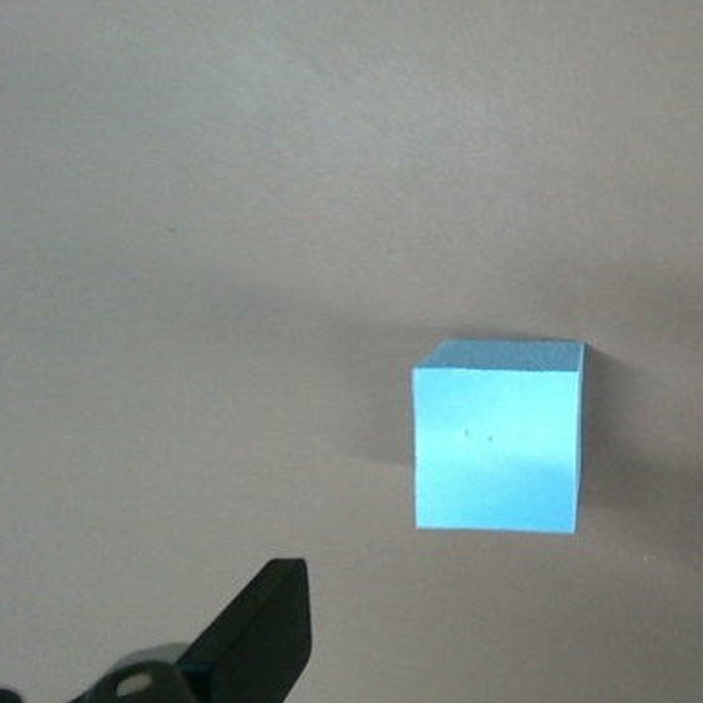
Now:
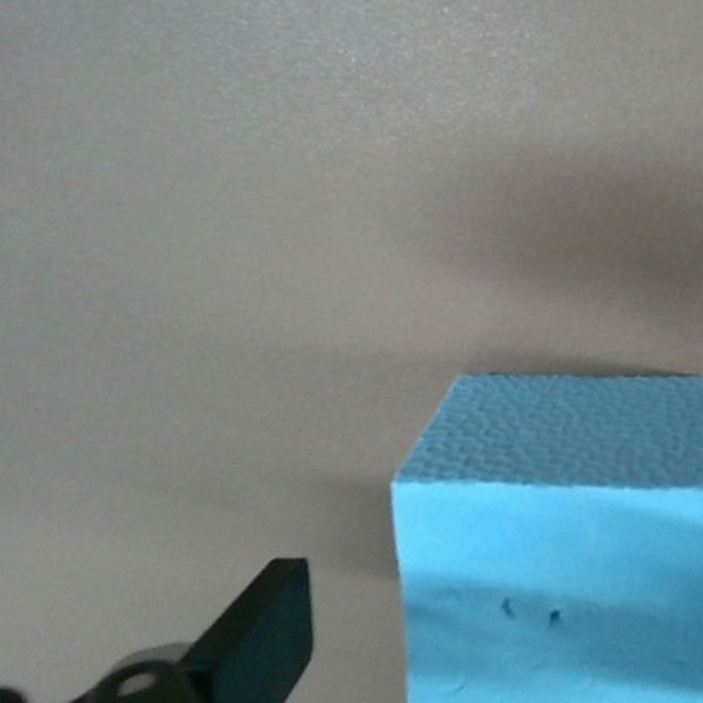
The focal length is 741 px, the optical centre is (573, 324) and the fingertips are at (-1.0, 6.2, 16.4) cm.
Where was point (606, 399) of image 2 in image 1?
[526, 348]
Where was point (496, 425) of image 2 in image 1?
[465, 354]
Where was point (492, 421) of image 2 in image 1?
[463, 353]
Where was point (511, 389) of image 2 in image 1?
[475, 344]
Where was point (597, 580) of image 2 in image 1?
[511, 419]
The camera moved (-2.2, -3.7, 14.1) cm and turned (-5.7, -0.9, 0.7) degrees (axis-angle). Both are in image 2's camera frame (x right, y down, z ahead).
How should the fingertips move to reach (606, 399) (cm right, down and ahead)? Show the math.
Match in image 1: (526, 348)
Lens distortion: small
Without the rotation = (526, 348) rotated by (5.7, 0.9, -0.7) degrees = (537, 275)
Shift in y = 275 − 399 = -124 px
Pixels from centre = 275 − 324 = -49 px
Depth = (focal length × move down − pixels from centre × move ahead) / shift = (741 × (-3.7) − (-49) × 14.1) / (-124) = (-2741.7 − (-690.9)) / (-124) = -2050.8 / (-124) = 16.5 cm
Right of the camera = (x − centre x) × depth / focal length = (606 − 573) × 16.5 / 741 = 0.7 cm
Down from the camera = (y − centre y) × depth / focal length = (399 − 324) × 16.5 / 741 = 1.7 cm
Offset = (right, down, depth) − fingertips = (0.7, 1.7, 16.5) − (-1.0, 6.2, 16.4) = (1.7, -4.5, 0.1) cm
Between the fingers? no
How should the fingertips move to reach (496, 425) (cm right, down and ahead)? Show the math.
Match in image 1: (465, 354)
Lens distortion: small
Without the rotation = (465, 354) rotated by (5.7, 0.9, -0.7) degrees = (477, 281)
Shift in y = 281 − 425 = -144 px
Pixels from centre = 281 − 324 = -43 px
Depth = (focal length × move down − pixels from centre × move ahead) / shift = (741 × (-3.7) − (-43) × 14.1) / (-144) = (-2741.7 − (-606.3)) / (-144) = -2135.4 / (-144) = 14.8 cm
Right of the camera = (x − centre x) × depth / focal length = (496 − 573) × 14.8 / 741 = -1.5 cm
Down from the camera = (y − centre y) × depth / focal length = (425 − 324) × 14.8 / 741 = 2.0 cm
Offset = (right, down, depth) − fingertips = (-1.5, 2.0, 14.8) − (-1.0, 6.2, 16.4) = (-0.5, -4.2, -1.6) cm
Between the fingers? no
